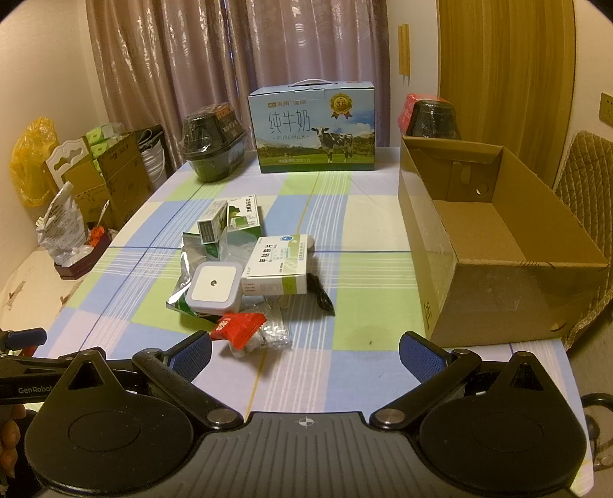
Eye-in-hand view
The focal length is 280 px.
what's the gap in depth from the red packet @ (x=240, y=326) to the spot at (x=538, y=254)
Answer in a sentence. The gap is 66 mm.
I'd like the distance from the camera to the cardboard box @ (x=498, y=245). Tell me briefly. 412 mm from the camera.
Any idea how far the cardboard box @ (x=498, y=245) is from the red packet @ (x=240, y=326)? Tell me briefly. Roughly 430 mm in a straight line.
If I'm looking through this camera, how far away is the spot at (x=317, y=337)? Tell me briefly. Depth: 330 mm.
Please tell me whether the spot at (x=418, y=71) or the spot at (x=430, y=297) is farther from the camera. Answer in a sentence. The spot at (x=418, y=71), it's more distant.
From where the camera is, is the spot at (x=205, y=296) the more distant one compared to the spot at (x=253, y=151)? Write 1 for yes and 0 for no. 0
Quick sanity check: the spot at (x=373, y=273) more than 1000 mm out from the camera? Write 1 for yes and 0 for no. 0
